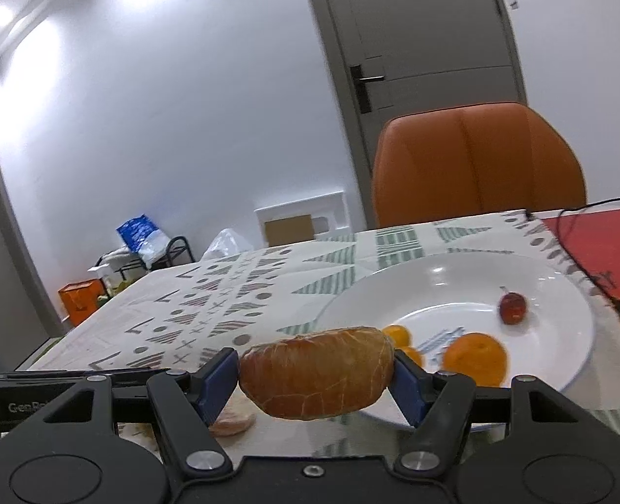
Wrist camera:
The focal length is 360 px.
### If I'm looking through this camera, how far away is the peeled orange at (317,373) in m?
0.11 meters

### I need to know which is nearer the camera, the white plate at (568,336) or the point at (216,145).
the white plate at (568,336)

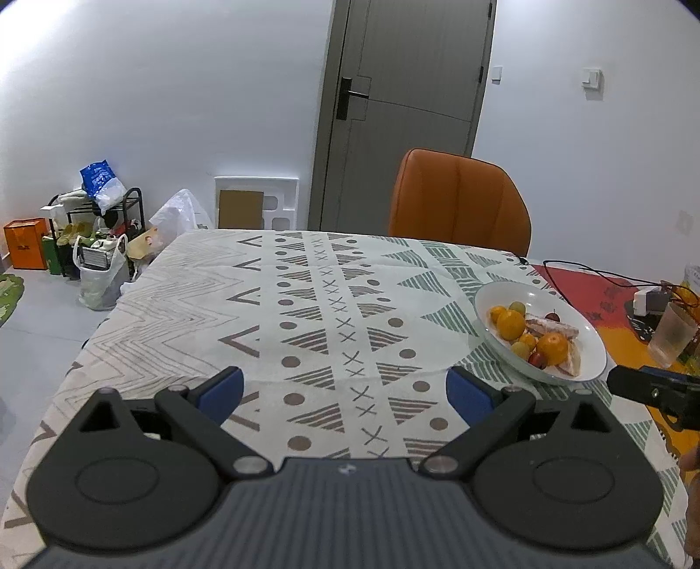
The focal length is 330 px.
### If I'm looking through this camera, how far away is the chair at (460,201) in m?
0.88 meters

### I need to know which is nearer the camera, the door at (407,110) or the tablecloth at (306,307).
the tablecloth

